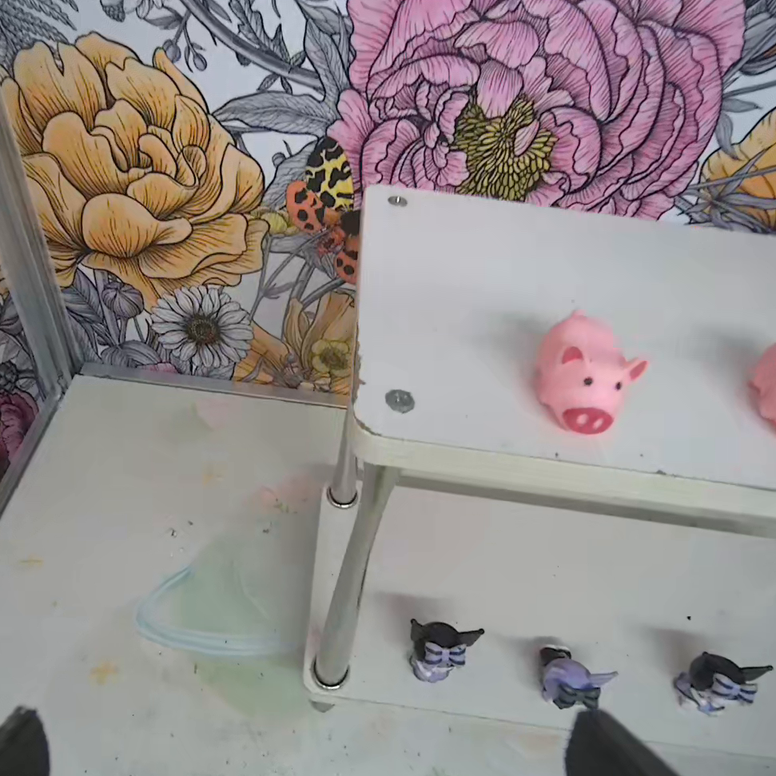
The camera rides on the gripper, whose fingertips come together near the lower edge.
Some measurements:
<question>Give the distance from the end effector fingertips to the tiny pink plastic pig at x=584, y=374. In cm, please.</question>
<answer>16.5 cm</answer>
